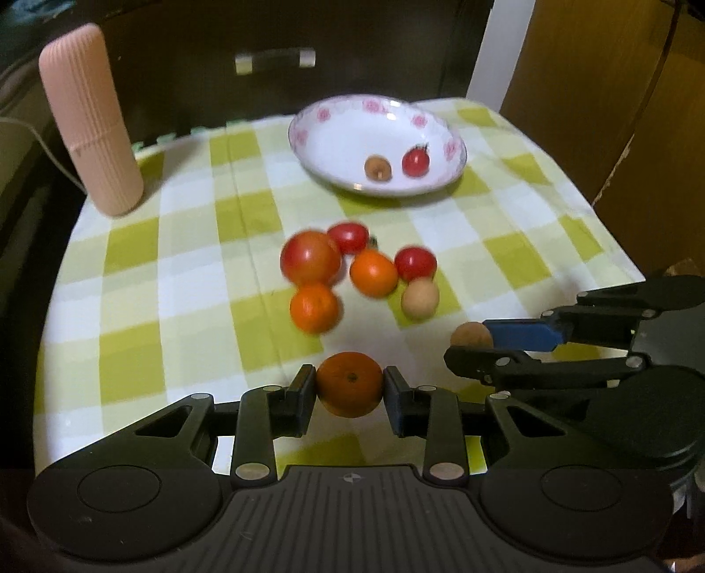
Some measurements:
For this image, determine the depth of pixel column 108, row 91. 0.168 metres
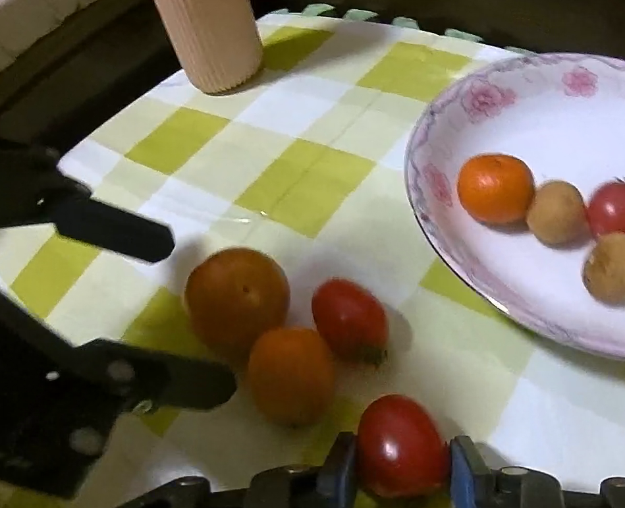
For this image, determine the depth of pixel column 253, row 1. 0.444 metres
